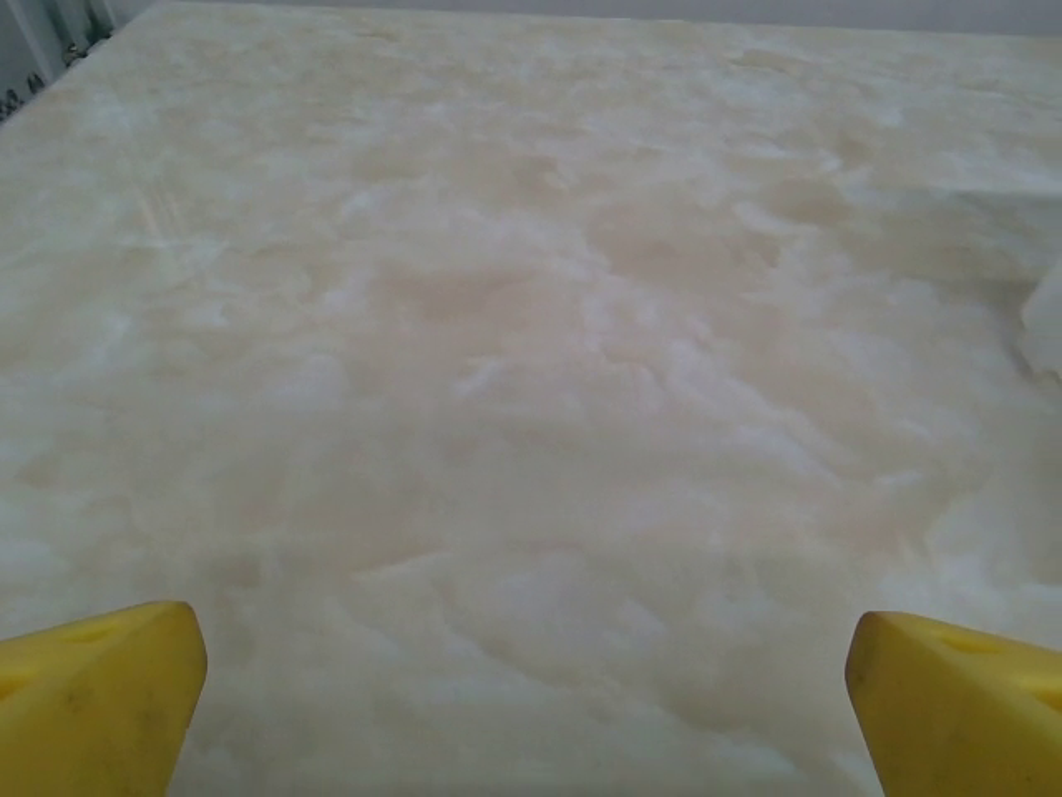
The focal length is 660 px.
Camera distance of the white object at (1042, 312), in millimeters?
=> 196
